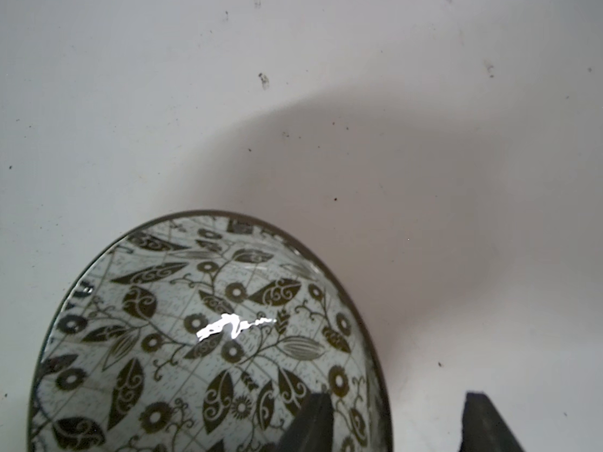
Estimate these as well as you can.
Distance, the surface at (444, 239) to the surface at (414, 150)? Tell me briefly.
Looks like 37 millimeters.

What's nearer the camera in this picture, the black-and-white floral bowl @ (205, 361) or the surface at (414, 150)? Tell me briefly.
The surface at (414, 150) is closer to the camera.

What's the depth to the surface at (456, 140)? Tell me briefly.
Close to 138 millimeters.

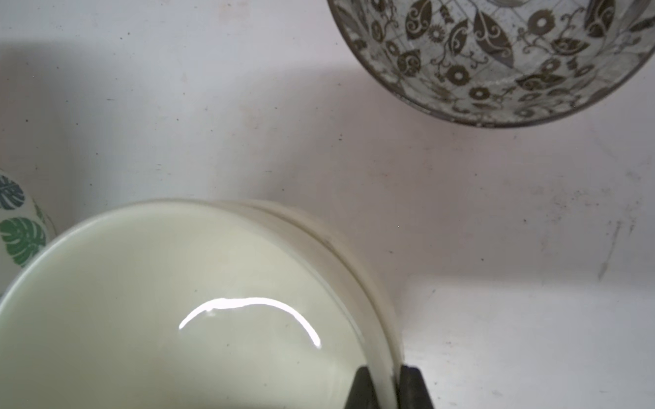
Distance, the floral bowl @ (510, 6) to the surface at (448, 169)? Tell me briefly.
Looks like 73 millimeters.

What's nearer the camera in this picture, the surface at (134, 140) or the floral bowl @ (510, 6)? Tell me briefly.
The floral bowl @ (510, 6) is closer to the camera.

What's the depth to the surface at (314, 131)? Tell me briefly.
Close to 168 millimeters.

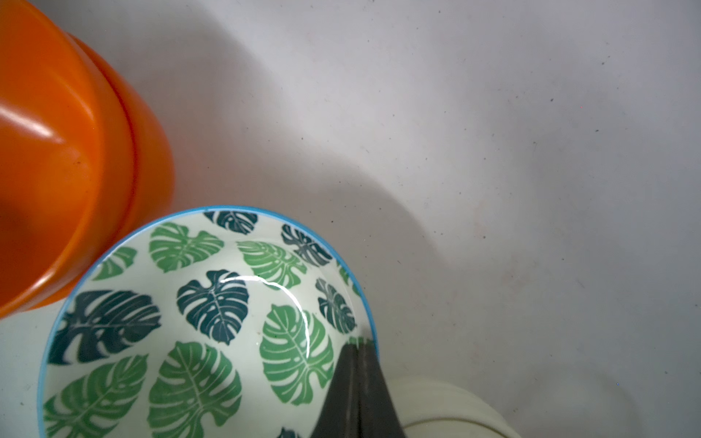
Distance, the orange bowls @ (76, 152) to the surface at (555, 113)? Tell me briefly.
Looks like 285 millimeters.

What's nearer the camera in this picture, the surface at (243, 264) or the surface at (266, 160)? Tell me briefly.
The surface at (243, 264) is closer to the camera.

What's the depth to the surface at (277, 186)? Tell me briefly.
Close to 155 millimeters.

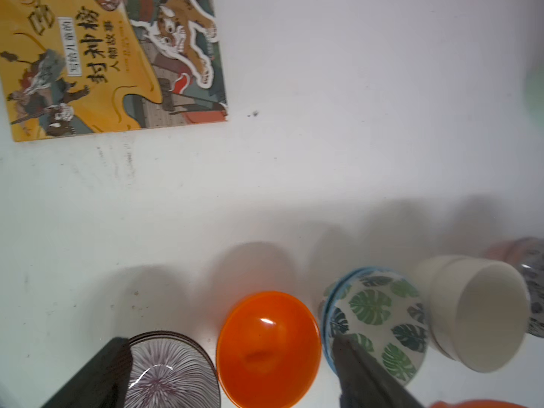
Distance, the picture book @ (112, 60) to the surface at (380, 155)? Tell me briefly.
Looks like 360 millimeters.

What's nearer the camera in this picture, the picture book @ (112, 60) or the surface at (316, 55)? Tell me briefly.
The picture book @ (112, 60) is closer to the camera.

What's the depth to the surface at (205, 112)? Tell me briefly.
Close to 294 millimeters.

